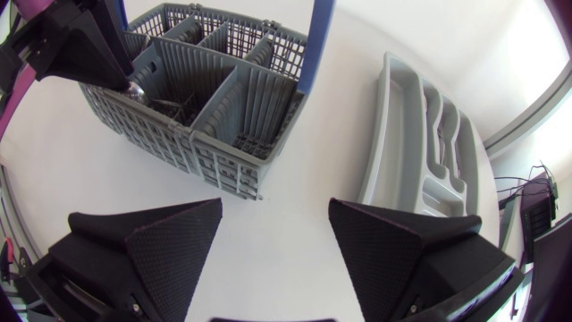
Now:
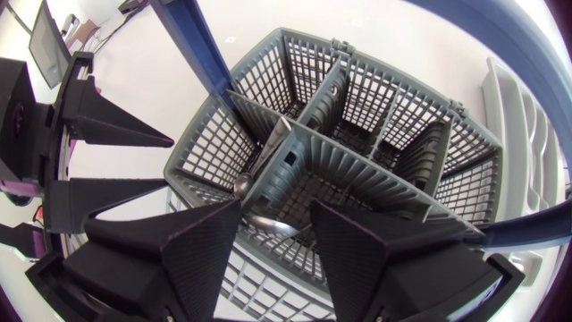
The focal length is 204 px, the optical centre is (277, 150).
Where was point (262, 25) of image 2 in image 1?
hidden
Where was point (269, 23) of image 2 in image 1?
hidden
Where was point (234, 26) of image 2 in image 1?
hidden
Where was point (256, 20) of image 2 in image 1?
hidden
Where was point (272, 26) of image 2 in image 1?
hidden
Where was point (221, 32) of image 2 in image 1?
hidden
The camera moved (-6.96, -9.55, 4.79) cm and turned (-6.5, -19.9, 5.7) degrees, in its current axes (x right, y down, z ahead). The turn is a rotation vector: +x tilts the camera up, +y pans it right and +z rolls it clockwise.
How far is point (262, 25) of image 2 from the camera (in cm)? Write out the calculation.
In image 1: hidden, so can't triangulate
Depth by eye ≈ 33.0 cm
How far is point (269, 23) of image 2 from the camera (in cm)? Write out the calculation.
In image 1: hidden, so can't triangulate
Depth by eye ≈ 32.8 cm
